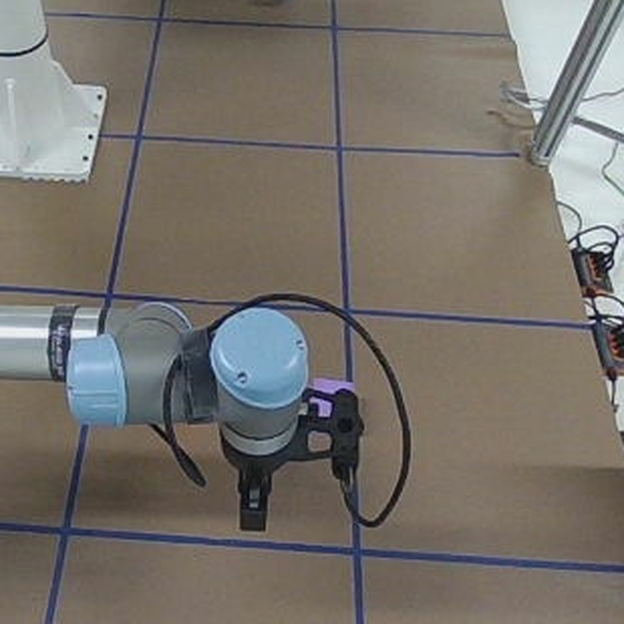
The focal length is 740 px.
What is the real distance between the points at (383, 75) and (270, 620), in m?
1.163
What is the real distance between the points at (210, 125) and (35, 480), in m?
0.807
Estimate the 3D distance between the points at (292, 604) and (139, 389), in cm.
51.9
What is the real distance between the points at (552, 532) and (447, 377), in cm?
26.7
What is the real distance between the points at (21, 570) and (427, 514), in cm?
56.2
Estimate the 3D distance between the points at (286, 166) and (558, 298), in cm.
54.4
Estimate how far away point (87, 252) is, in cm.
131.1
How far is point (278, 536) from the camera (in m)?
1.017
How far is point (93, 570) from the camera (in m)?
0.991
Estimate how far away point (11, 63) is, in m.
1.279
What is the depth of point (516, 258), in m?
1.300
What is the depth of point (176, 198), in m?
1.389
